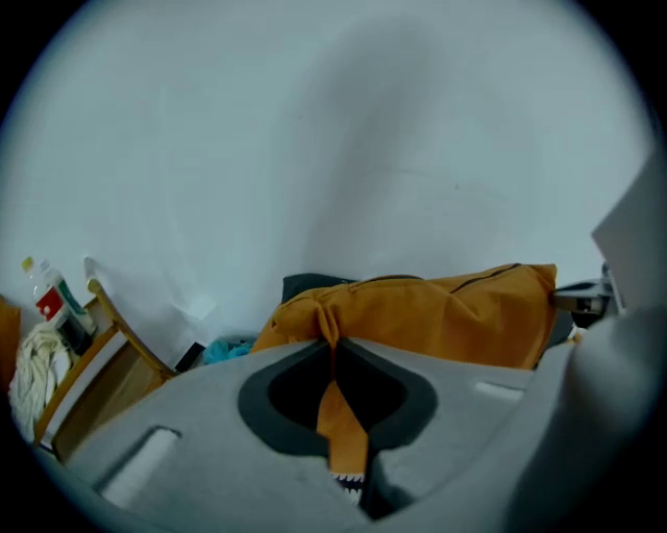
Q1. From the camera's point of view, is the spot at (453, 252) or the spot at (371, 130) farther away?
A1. spot at (453, 252)

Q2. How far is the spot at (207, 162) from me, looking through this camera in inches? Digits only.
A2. 12.2

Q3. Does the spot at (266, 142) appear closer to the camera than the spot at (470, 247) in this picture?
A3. Yes.

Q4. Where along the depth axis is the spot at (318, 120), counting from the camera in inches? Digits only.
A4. 10.0

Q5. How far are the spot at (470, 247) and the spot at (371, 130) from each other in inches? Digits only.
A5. 14.5

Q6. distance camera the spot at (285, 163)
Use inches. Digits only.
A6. 12.1

